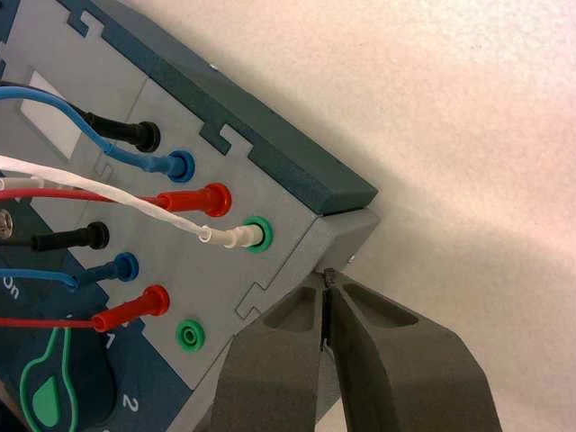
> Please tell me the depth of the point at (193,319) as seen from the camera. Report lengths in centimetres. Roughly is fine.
It's about 17 centimetres away.
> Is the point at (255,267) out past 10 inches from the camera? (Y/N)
N.
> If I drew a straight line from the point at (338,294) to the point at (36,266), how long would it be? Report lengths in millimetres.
Looks like 181 millimetres.
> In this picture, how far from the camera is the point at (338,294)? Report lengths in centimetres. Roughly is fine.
The point at (338,294) sits about 11 centimetres away.
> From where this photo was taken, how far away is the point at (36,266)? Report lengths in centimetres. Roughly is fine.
Looks like 21 centimetres.
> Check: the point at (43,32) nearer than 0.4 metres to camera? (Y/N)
Y.
